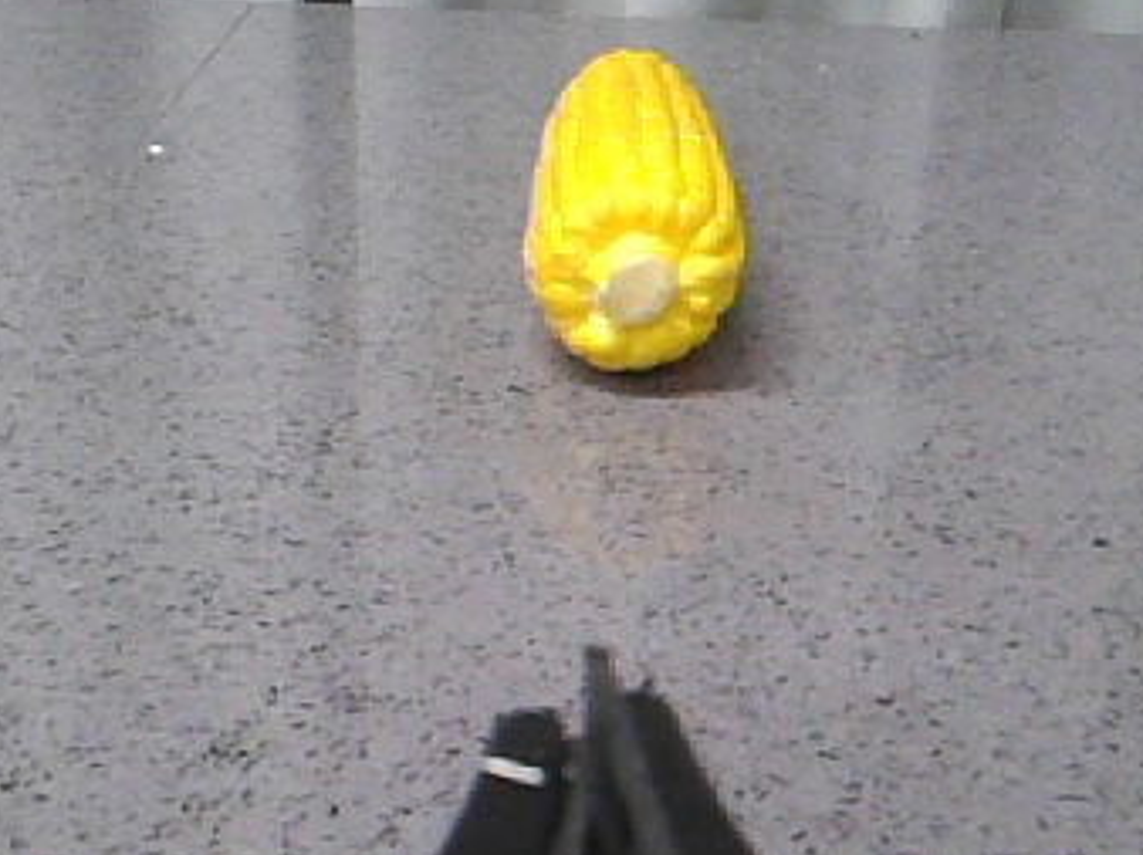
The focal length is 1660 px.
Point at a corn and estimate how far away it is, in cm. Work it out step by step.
Position in the image: (637, 214)
Edges: (532, 211), (742, 211)
Span in pixels = 742 - 532 = 210 px
Physical span ~ 4.7 cm
Distance = focal length * physical span / span in pixels = 1660 * 4.7 / 210 = 37.2 cm
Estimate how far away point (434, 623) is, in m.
0.28
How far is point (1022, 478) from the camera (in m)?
0.34
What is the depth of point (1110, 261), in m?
0.45
